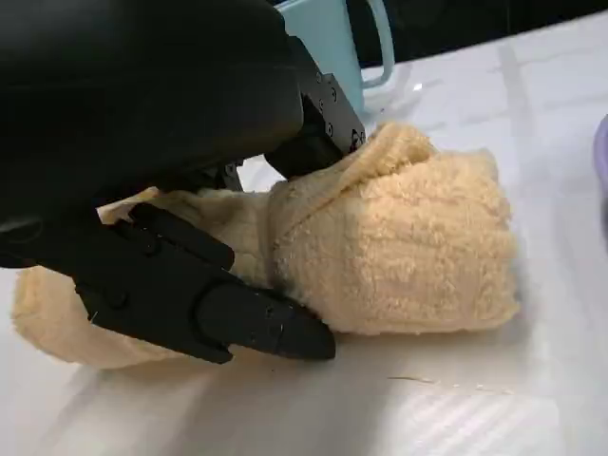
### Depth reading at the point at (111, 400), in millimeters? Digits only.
155

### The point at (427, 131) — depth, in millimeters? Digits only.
253

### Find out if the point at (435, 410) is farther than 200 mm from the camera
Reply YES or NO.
NO

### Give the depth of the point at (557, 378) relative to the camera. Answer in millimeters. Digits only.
101

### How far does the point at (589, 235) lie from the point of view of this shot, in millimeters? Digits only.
135

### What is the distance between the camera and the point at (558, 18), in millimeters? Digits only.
596

